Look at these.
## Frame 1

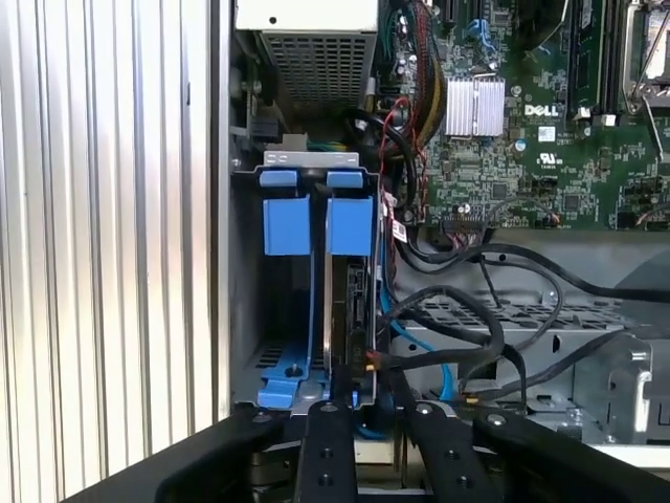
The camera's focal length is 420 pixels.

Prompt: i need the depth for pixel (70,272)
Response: 352 mm.

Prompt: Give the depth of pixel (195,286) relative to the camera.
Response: 354 mm.

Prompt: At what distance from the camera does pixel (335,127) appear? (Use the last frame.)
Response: 320 mm.

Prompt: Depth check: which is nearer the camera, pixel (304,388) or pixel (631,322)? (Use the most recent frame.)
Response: Pixel (304,388).

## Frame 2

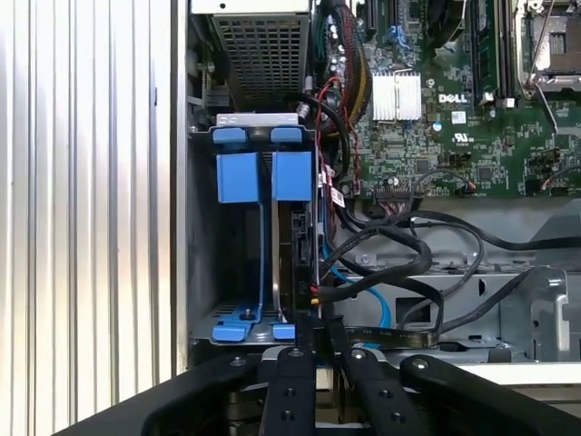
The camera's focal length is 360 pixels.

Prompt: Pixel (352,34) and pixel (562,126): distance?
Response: 228 mm.

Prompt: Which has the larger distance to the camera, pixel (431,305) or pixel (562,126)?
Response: Pixel (562,126).

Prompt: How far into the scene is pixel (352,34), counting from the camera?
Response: 264 mm.

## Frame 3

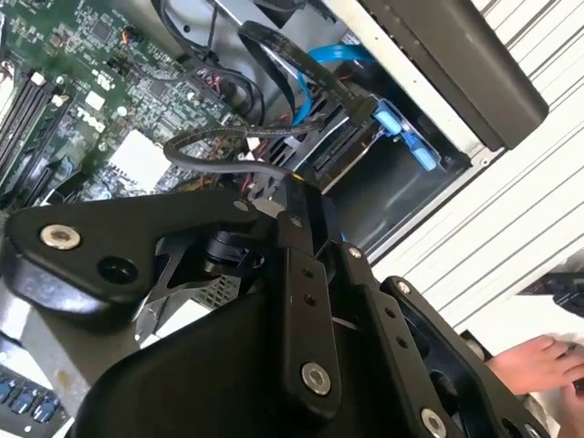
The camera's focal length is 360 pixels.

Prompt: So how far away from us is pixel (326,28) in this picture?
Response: 226 mm.

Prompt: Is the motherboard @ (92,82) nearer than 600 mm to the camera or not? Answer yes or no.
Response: Yes.

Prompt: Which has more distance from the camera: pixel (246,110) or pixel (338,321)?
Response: Pixel (246,110).

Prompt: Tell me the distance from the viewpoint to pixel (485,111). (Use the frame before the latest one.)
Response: 336 mm.

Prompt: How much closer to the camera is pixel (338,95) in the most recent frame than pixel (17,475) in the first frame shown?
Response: 192 mm.

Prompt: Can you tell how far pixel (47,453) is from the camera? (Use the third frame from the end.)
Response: 359 mm.

